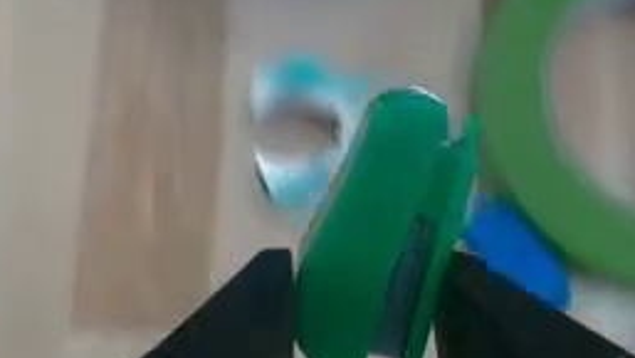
(1) Which one is deeper in the image, the spot at (384, 3) or the small green stapler located at (379, 223)?
Solution: the spot at (384, 3)
(2) Tell me: the spot at (512, 198) or the spot at (3, 43), which is nearer the camera?
Solution: the spot at (512, 198)
(3) Tell me how far into the scene the spot at (599, 245) sits, measured from the camera. Use mm.
Solution: 236 millimeters
(4) The spot at (492, 280) is how far from the camera, in mm?
Solution: 98 millimeters
